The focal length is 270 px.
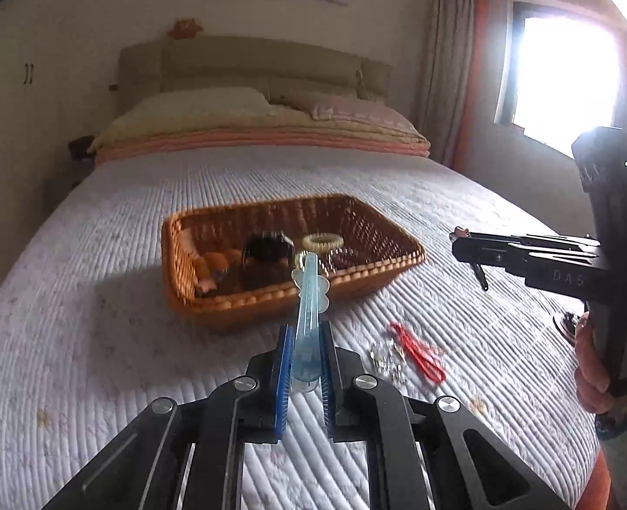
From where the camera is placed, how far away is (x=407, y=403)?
0.228 feet

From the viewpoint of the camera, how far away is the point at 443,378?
225 mm

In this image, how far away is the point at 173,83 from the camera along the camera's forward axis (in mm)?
1168

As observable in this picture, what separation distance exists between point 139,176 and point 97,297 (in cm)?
52.2

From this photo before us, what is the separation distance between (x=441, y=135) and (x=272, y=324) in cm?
210.9

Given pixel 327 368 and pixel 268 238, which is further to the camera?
pixel 268 238

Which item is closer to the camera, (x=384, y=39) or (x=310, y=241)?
(x=310, y=241)

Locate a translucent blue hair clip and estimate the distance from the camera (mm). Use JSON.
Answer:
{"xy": [307, 322], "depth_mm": 123}

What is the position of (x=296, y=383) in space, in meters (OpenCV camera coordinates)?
(-0.007, 0.055, 0.107)

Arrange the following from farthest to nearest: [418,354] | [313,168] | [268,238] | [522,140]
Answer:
1. [522,140]
2. [313,168]
3. [268,238]
4. [418,354]

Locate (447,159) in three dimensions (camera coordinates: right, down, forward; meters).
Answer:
(1.044, -0.749, 1.818)

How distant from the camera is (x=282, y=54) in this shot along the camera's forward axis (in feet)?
4.356

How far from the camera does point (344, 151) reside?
3.686 ft

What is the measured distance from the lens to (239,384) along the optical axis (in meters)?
0.075

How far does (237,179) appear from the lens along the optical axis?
0.638 meters

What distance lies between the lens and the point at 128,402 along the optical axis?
0.525 feet

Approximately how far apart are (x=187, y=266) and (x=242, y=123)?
0.927 m

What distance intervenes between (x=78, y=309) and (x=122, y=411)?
0.155 m
